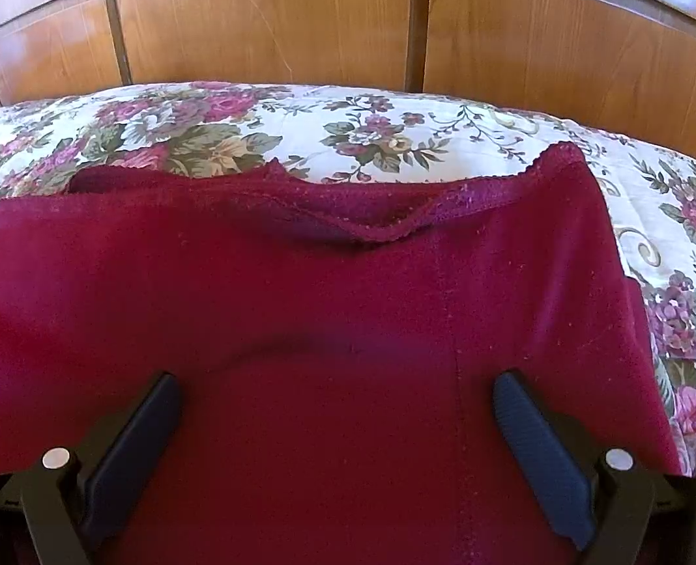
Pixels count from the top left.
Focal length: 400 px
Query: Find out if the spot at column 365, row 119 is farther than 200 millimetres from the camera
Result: yes
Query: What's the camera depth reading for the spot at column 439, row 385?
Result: 114 millimetres
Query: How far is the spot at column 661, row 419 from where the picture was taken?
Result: 92 millimetres
